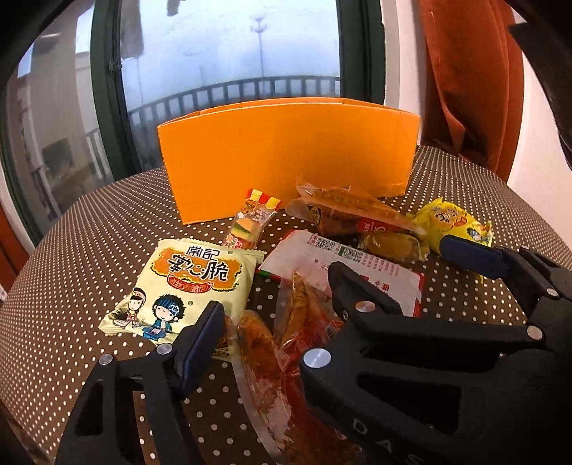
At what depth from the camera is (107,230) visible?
0.788 feet

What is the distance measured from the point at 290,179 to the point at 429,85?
56.3 centimetres

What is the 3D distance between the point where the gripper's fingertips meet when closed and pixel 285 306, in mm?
8

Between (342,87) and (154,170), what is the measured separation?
0.597 meters

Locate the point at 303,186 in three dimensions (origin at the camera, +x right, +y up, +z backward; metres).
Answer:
(0.016, 0.063, -0.213)

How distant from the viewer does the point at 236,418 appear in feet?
0.291

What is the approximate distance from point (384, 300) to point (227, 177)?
0.191 m

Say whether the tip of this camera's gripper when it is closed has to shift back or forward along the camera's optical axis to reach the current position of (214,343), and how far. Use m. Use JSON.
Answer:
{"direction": "back", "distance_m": 0.042}

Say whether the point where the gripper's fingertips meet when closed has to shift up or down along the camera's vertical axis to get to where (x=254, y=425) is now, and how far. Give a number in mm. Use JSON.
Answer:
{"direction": "down", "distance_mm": 54}

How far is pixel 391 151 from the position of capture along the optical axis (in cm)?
22.1

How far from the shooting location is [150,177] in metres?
0.398

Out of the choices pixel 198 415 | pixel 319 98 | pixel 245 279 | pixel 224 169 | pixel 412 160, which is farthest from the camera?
pixel 319 98

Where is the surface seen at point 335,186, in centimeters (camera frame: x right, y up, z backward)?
(5.4, 7.2, -24.1)

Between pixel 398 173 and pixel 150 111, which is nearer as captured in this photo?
pixel 398 173

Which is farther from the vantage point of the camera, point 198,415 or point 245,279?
point 245,279

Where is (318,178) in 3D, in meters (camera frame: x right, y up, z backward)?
(0.033, 0.078, -0.230)

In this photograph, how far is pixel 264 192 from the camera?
0.231 metres

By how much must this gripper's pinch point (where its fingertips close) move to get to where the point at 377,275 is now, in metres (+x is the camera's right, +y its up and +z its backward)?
(0.066, 0.015, -0.020)

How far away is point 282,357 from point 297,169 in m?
0.181

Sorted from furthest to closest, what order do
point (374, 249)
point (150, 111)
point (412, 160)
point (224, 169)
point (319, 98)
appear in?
1. point (150, 111)
2. point (319, 98)
3. point (412, 160)
4. point (224, 169)
5. point (374, 249)

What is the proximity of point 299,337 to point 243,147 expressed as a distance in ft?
0.569

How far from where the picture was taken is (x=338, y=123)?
7.50 inches

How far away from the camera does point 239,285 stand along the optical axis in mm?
137

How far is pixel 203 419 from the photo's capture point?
0.086 m

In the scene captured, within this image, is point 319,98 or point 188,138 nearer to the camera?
point 188,138

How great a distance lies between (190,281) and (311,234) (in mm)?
103

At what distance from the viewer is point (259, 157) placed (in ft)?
0.666
